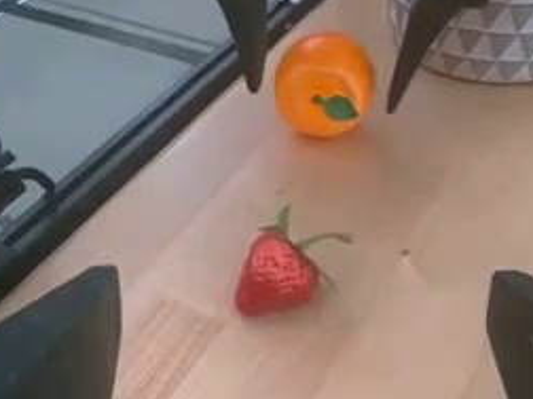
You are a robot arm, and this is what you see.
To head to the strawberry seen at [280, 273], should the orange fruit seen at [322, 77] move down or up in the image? down
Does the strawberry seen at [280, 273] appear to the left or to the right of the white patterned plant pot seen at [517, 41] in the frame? left
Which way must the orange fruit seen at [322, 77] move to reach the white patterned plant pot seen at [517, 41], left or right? right
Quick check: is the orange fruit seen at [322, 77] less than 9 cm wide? yes
